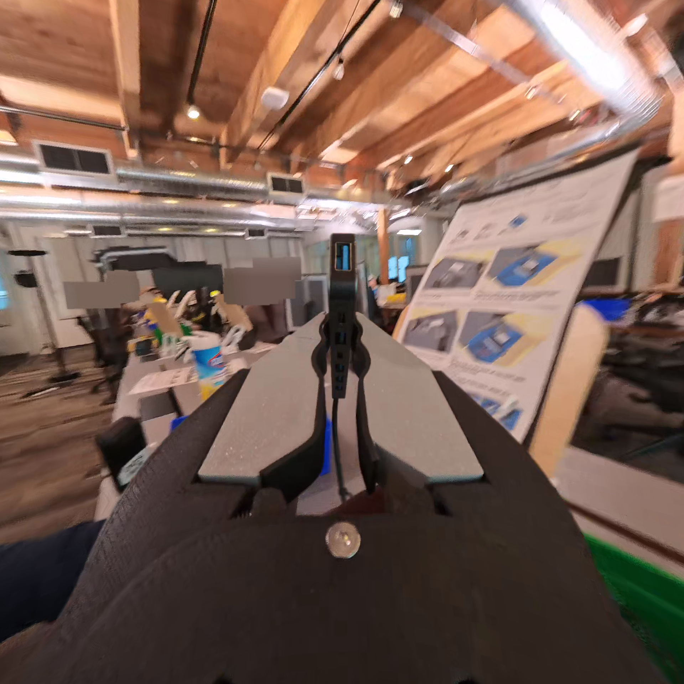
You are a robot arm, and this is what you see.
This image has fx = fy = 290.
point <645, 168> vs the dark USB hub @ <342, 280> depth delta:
8.2 ft
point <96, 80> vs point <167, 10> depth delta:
2.1 ft
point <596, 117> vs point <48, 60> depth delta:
3.9 ft
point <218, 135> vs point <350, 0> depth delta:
6.3 ft
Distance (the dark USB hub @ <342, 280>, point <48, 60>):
15.5 ft
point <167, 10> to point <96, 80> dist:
4.3 ft
